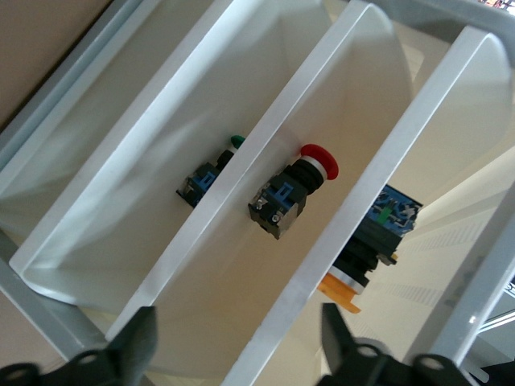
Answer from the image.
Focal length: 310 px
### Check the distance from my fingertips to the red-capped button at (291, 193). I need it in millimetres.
104

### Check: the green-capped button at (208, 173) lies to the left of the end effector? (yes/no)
yes

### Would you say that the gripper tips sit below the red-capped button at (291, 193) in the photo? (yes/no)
yes

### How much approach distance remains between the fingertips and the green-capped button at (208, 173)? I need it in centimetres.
11

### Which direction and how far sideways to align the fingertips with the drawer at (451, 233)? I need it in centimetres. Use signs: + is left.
-14

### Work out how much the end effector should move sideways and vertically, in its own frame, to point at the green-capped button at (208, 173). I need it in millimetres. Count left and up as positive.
[35, 73]

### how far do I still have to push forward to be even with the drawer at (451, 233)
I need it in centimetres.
5

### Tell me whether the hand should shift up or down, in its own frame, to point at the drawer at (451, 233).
up

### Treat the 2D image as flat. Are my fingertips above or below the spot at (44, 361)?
above

